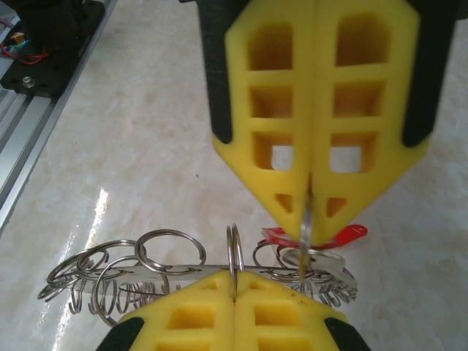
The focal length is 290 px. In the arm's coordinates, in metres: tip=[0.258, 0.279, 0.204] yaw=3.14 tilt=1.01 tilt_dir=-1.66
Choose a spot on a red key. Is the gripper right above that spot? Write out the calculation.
Red key: pixel (352, 234)
Going straight down, the gripper lands at: (206, 329)
Offset right in the picture ≈ 0.150 m
Offset up in the picture ≈ 0.089 m
Picture right, in the arm's axes = (cos(yaw), sin(yaw)) = (cos(3.14), sin(3.14)) = (-1.000, 0.002)
Picture up, in the arm's axes = (-sin(yaw), cos(yaw)) = (-0.002, -1.000)
Move = offset right * picture right + offset up * picture up = 0.150 * (-1.000, 0.002) + 0.089 * (-0.002, -1.000) = (-0.150, -0.089) m
New position = tip + move = (0.258, 0.279) + (-0.150, -0.089) = (0.108, 0.190) m
Distance to move = sqrt((-0.150)^2 + (-0.089)^2) = 0.174 m
Lined up (within 0.02 m)? 0.174 >= 0.02, so no
